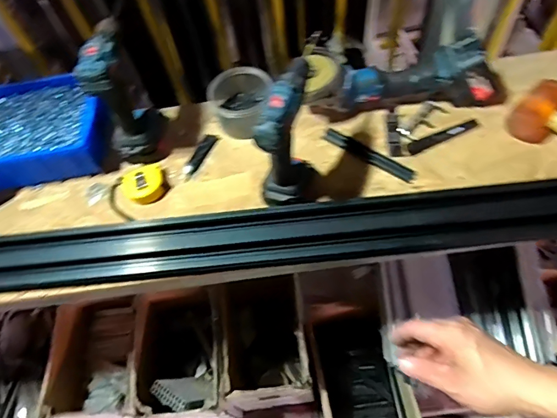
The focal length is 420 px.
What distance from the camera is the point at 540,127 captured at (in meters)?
0.705

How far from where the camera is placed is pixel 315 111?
31.52 inches

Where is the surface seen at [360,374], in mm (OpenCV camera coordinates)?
(230, 461, 1211)

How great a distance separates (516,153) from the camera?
0.716 metres

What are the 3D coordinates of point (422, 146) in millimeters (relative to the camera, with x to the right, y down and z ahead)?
(252, -110, 737)

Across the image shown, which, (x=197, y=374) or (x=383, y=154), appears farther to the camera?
(x=197, y=374)

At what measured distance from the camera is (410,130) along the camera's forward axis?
2.477 ft

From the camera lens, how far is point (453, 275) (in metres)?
0.997

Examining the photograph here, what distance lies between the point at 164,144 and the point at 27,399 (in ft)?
2.800

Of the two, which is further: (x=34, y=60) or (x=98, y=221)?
(x=34, y=60)

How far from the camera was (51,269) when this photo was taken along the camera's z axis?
680mm

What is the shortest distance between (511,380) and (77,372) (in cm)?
100.8

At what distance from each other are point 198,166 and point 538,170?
0.572 metres

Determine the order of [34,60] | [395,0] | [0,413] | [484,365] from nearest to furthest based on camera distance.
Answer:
1. [484,365]
2. [34,60]
3. [0,413]
4. [395,0]

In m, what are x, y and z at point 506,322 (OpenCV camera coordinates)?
(0.520, 0.255, 0.985)

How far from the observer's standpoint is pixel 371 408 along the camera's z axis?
3.791 ft

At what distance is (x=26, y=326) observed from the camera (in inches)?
47.67

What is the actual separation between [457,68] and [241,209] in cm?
43.0

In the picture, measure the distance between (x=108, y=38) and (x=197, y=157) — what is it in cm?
24.1

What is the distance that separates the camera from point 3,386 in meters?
1.145

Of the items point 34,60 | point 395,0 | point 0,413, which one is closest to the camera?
point 34,60

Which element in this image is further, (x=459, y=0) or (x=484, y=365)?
(x=459, y=0)

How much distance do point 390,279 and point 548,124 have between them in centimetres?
47.7
